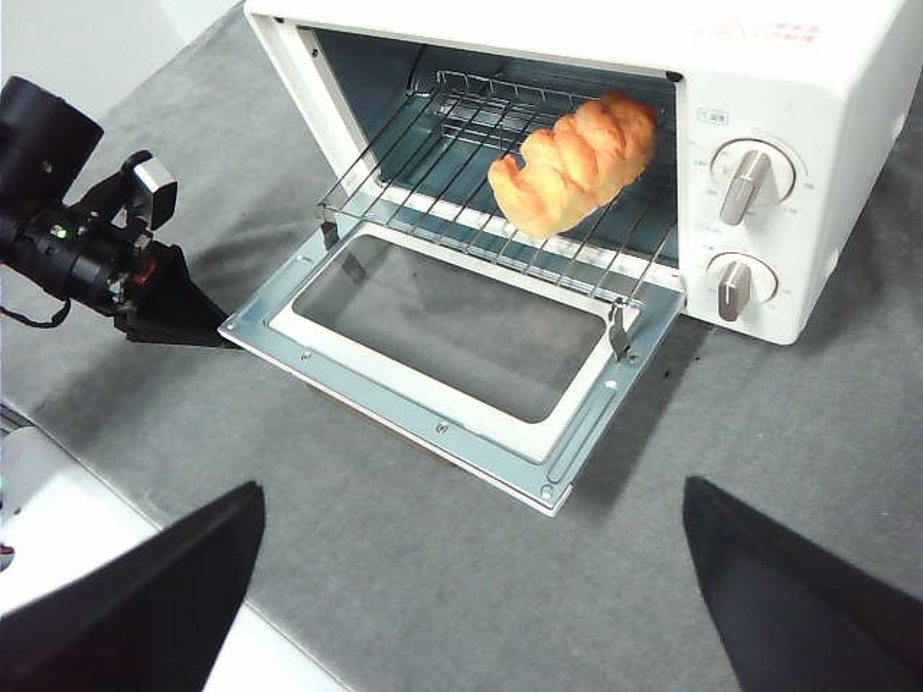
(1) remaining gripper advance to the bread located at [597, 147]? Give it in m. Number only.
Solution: 0.29
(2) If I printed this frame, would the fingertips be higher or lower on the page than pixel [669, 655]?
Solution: higher
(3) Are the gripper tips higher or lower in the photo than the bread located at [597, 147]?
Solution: lower
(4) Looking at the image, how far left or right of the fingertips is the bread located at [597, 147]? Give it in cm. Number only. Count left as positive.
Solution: -7
